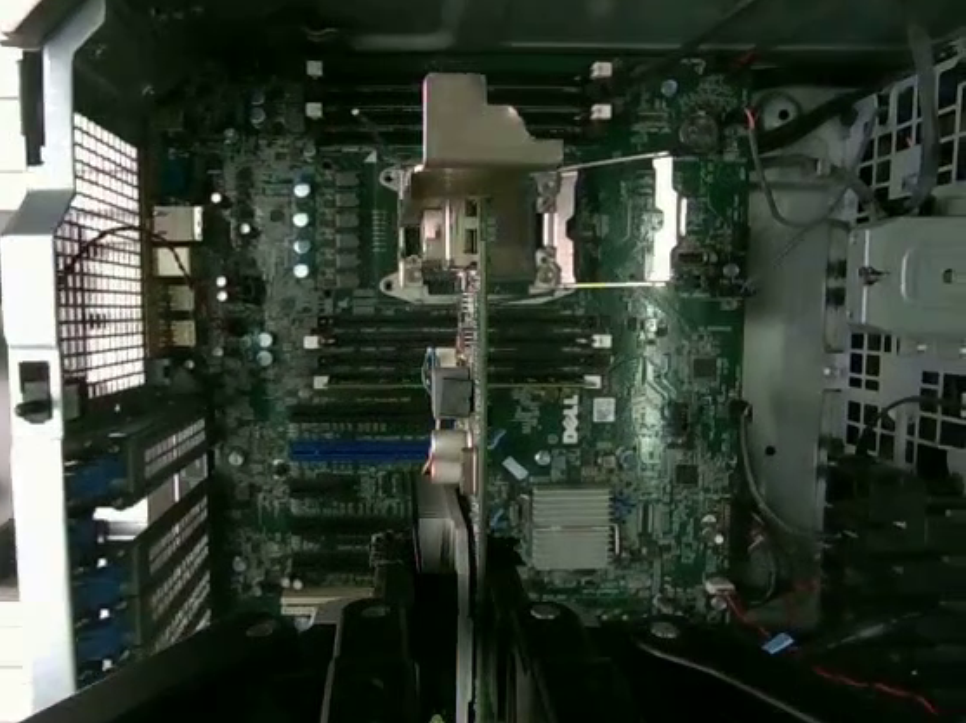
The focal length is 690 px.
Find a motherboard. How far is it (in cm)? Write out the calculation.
Position in the image: (597, 300)
Endpoints: (162, 338), (741, 338)
Size in pixels = 741 − 162 = 579 px
True size ≈ 30.3 cm
Distance from the camera = focal length × true size / size in pixels = 690 × 30.3 / 579 = 36.1 cm
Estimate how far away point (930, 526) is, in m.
0.294
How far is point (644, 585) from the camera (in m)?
0.373
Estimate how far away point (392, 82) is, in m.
0.352
